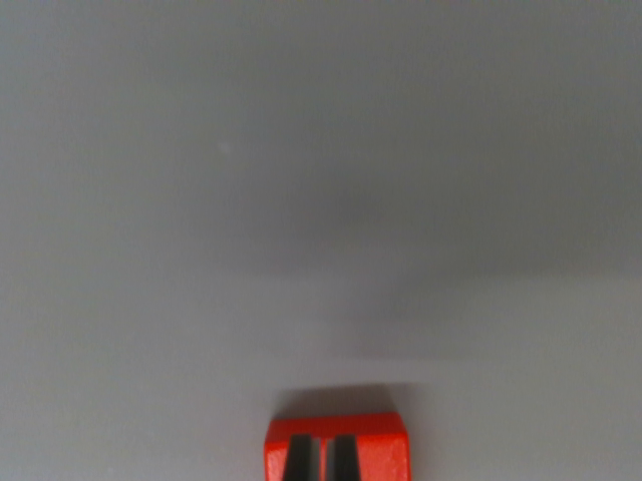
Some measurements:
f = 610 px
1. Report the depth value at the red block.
~19.0 centimetres
